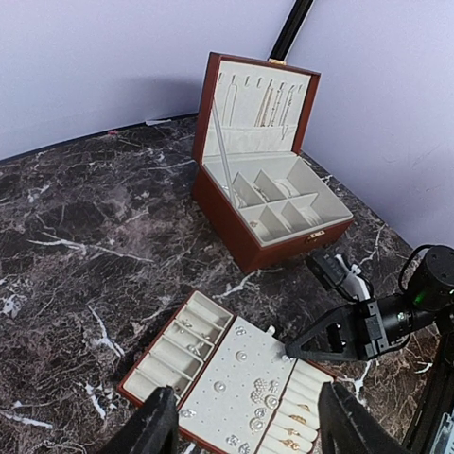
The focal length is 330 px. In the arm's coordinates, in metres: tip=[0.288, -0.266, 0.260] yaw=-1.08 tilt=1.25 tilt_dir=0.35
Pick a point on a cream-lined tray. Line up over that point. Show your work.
Cream-lined tray: at (248, 397)
Spot straight below the gripper: below the picture
Gap right in the picture ≈ 0.091 m
Gap up in the picture ≈ 0.071 m
Picture right, in the arm's axes = (cos(yaw), sin(yaw)) = (cos(-1.08), sin(-1.08)) = (0.471, -0.882)
Picture up, in the arm's axes = (-sin(yaw), cos(yaw)) = (0.882, 0.471)
Move = gap right × picture right + gap up × picture up = 0.091 × (0.471, -0.882) + 0.071 × (0.882, 0.471) = (0.105, -0.047) m
Target = tip + move = (0.288, -0.266) + (0.105, -0.047) = (0.393, -0.313) m
Length of the move = √(0.105² + (-0.047)²) = 0.115 m
Lined up already (within 0.02 m)? 0.115 ≥ 0.02, so no
